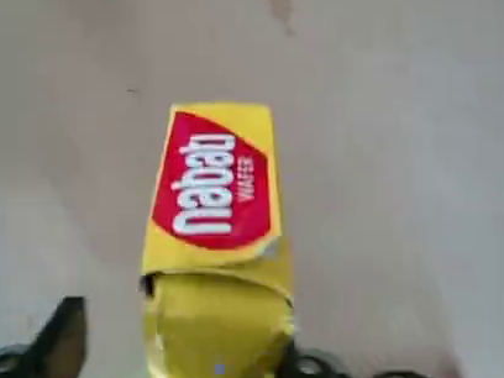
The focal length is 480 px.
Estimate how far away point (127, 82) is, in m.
0.601
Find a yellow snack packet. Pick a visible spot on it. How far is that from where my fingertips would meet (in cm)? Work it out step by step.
Where the fingertips would meet: pixel (172, 319), depth ≈ 15.6 cm
Yellow snack packet: pixel (218, 320), depth ≈ 10.4 cm
Ahead = object depth - fingertip depth = 10.4 - 15.6 = -5.2 cm
Right of the fingertips ≈ 1.3 cm
Down from the fingertips ≈ -1.7 cm
Straight-line distance = √(ahead² + right² + down²) = √((-5.2)² + 1.3² + (-1.7)²) = 5.6 cm
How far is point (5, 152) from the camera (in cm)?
67.4
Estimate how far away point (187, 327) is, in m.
0.104
